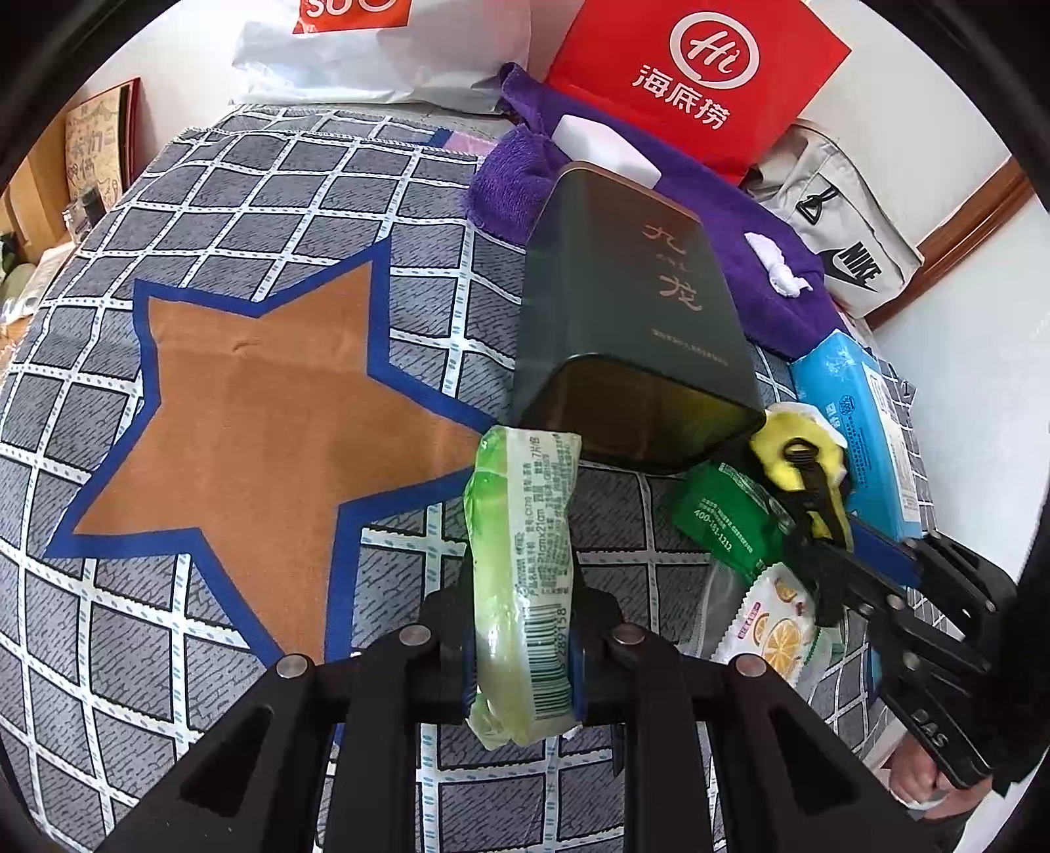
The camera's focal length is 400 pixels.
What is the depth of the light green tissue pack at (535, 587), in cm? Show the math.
True size ≈ 2.2 cm
Edges: (471, 587), (574, 587)
Apparent size = 574 − 471 = 103 px
Distance from the camera = focal length × true size / apparent size = 400 × 2.2 / 103 = 8.5 cm
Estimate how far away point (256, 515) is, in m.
0.109
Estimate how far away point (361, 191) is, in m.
0.172
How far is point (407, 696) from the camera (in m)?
0.061
